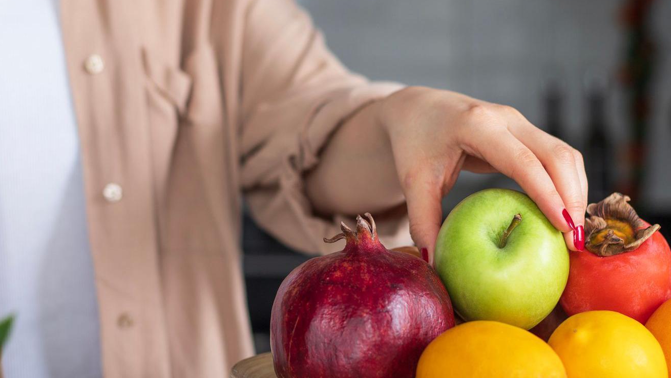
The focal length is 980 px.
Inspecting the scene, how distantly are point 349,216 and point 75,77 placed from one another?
13.6 inches

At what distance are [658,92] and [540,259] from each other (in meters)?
2.63

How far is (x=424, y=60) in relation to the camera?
307cm

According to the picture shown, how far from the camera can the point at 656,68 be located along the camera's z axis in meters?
3.08

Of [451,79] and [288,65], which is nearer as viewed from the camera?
[288,65]

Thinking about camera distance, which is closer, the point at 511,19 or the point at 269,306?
the point at 269,306

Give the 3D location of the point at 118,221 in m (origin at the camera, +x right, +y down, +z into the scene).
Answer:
(-0.25, 0.04, 1.11)

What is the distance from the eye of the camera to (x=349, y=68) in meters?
3.06

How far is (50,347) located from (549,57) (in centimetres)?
229

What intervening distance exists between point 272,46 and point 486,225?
1.90ft

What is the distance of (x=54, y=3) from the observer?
44.4 inches

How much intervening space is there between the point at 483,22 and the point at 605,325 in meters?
2.59

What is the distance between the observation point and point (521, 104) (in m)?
3.10

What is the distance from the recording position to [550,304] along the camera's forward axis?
649 millimetres

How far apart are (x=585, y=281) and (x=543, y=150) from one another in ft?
0.31

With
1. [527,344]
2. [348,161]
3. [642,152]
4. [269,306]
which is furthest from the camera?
[642,152]

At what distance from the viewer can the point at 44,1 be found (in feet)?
3.68

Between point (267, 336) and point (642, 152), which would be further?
point (642, 152)

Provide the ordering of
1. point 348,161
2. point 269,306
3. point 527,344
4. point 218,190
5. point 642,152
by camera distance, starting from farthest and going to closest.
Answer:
point 642,152, point 269,306, point 218,190, point 348,161, point 527,344

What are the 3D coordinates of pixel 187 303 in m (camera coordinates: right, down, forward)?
(-0.18, 0.14, 1.18)

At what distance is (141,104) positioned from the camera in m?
1.12

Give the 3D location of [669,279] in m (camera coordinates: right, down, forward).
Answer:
(0.23, 0.06, 0.68)

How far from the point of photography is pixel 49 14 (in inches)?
44.1
